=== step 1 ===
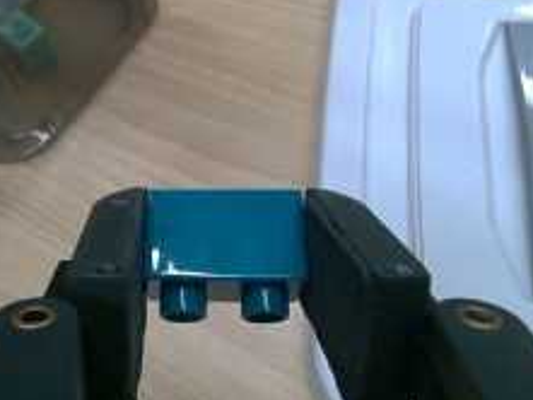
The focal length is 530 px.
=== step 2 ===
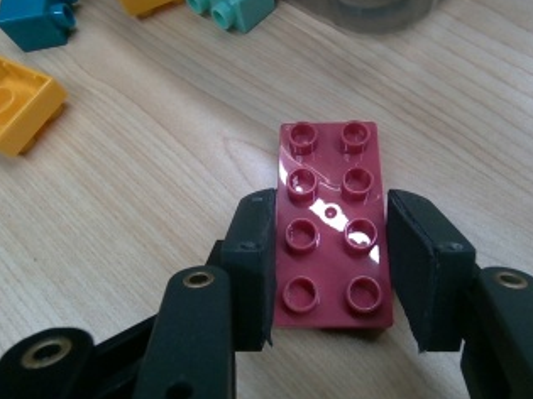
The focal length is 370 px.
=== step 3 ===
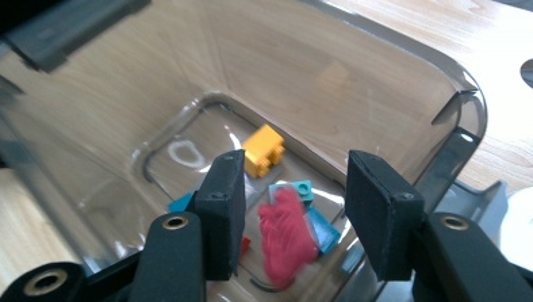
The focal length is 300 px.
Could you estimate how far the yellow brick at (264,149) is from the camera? about 226 millimeters
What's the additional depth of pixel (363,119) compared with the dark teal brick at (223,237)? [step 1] about 137 millimeters
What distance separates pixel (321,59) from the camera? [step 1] about 252 millimeters
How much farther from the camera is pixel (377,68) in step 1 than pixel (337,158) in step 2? 140 millimeters
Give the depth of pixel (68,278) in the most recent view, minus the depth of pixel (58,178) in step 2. -84 millimeters
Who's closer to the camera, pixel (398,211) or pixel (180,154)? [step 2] pixel (398,211)
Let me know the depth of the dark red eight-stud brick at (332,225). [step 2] about 93 millimeters
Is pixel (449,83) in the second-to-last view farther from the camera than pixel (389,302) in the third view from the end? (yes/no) yes
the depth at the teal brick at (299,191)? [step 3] about 215 millimeters
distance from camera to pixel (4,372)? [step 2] about 54 millimeters
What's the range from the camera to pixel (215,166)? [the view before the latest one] about 131 millimeters
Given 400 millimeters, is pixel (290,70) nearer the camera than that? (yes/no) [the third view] yes
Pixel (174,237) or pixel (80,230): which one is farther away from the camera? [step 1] pixel (80,230)
